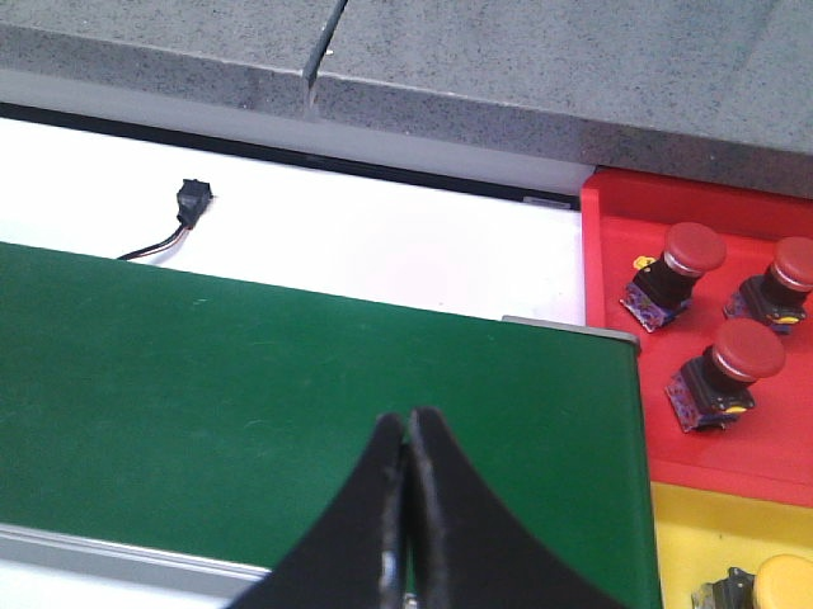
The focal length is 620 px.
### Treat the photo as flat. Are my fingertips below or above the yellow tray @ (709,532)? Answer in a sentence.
The fingertips appear above the yellow tray @ (709,532) in the photo.

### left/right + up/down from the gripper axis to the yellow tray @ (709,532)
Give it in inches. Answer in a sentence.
I'd say 6.7 inches to the right and 7.2 inches down.

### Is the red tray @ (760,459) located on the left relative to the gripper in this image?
no

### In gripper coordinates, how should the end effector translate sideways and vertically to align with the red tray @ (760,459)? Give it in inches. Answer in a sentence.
Aligning the claw with the red tray @ (760,459) in the tool frame takes 8.4 inches to the right and 6.4 inches down.

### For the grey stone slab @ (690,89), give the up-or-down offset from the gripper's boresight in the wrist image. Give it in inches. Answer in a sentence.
Moving 1.8 inches up aligns it.

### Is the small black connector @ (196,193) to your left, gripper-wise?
yes

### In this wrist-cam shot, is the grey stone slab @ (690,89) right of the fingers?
yes

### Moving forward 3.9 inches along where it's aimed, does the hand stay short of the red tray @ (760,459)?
yes

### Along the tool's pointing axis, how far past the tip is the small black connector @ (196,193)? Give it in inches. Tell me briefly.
Something like 14.7 inches.

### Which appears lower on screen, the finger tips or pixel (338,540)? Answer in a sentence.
Pixel (338,540) is lower in the picture.

